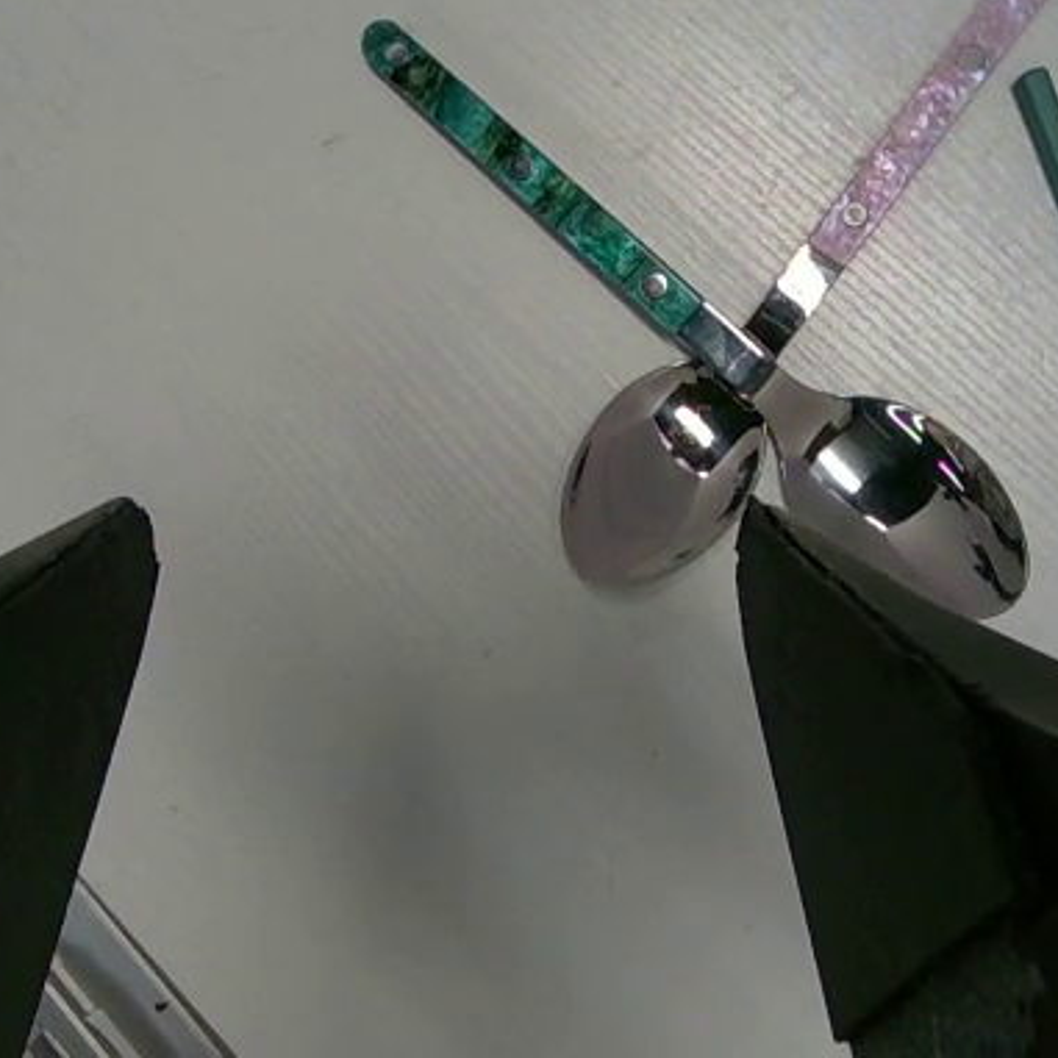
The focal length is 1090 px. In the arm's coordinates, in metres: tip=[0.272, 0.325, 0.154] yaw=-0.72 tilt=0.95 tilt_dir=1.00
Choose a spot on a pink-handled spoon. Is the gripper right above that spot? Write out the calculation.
Pink-handled spoon: at (951, 73)
Spot straight below the gripper: (562, 497)
Error right in the image ≈ 0.095 m
Error up in the image ≈ 0.106 m
Image right, in the arm's axes = (cos(yaw), sin(yaw)) = (cos(-0.72), sin(-0.72)) = (0.752, -0.659)
Image up, in the arm's axes = (-sin(yaw), cos(yaw)) = (0.659, 0.752)
Move = error right × image right + error up × image up = 0.095 × (0.752, -0.659) + 0.106 × (0.659, 0.752) = (0.141, 0.017) m
New position = tip + move = (0.272, 0.325) + (0.141, 0.017) = (0.413, 0.342) m
Distance to move = √(0.141² + 0.017²) = 0.142 m
Lined up (within 0.02 m)? 0.142 ≥ 0.02, so no
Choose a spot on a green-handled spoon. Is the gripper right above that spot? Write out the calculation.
Green-handled spoon: at (548, 209)
Spot straight below the gripper: (562, 497)
Error right in the image ≈ -0.004 m
Error up in the image ≈ 0.073 m
Image right, in the arm's axes = (cos(yaw), sin(yaw)) = (cos(-0.72), sin(-0.72)) = (0.752, -0.659)
Image up, in the arm's axes = (-sin(yaw), cos(yaw)) = (0.659, 0.752)
Move = error right × image right + error up × image up = -0.004 × (0.752, -0.659) + 0.073 × (0.659, 0.752) = (0.045, 0.058) m
New position = tip + move = (0.272, 0.325) + (0.045, 0.058) = (0.317, 0.383) m
Distance to move = √(0.045² + 0.058²) = 0.073 m
Lined up (within 0.02 m)? 0.073 ≥ 0.02, so no
